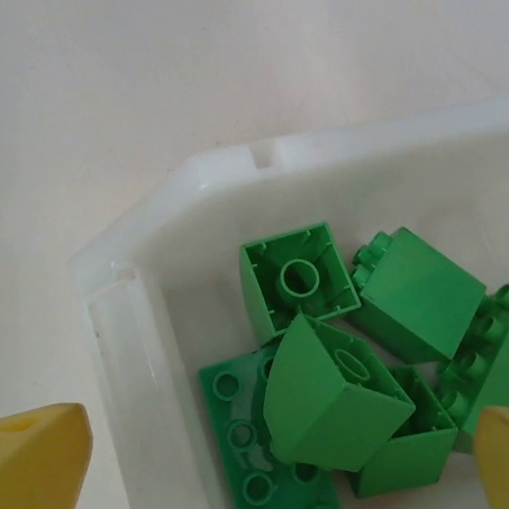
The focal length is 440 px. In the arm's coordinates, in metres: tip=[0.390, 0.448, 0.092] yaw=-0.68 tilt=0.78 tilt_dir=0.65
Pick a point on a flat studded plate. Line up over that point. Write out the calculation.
Flat studded plate: at (252, 478)
Where the gripper would land: (247, 418)
Error right in the image ≈ 0.002 m
Error up in the image ≈ -0.018 m
Image right, in the arm's axes = (cos(yaw), sin(yaw)) = (cos(-0.68), sin(-0.68)) = (0.778, -0.629)
Image up, in the arm's axes = (-sin(yaw), cos(yaw)) = (0.629, 0.778)
Move = error right × image right + error up × image up = 0.002 × (0.778, -0.629) + (-0.018) × (0.629, 0.778) = (-0.010, -0.015) m
Goal = tip + move = (0.390, 0.448) + (-0.010, -0.015) = (0.380, 0.433) m
Distance to move = √((-0.010)² + (-0.015)²) = 0.018 m
Already lined up (within 0.02 m)? 0.018 < 0.02, so yes
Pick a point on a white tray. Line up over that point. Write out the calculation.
White tray: at (128, 338)
Where the gripper would land: (247, 418)
Error right in the image ≈ -0.037 m
Error up in the image ≈ 0.022 m
Image right, in the arm's axes = (cos(yaw), sin(yaw)) = (cos(-0.68), sin(-0.68)) = (0.778, -0.629)
Image up, in the arm's axes = (-sin(yaw), cos(yaw)) = (0.629, 0.778)
Move = error right × image right + error up × image up = -0.037 × (0.778, -0.629) + 0.022 × (0.629, 0.778) = (-0.015, 0.040) m
Goal = tip + move = (0.390, 0.448) + (-0.015, 0.040) = (0.375, 0.488) m
Distance to move = √((-0.015)² + 0.040²) = 0.043 m
Already lined up (within 0.02 m)? 0.043 ≥ 0.02, so no
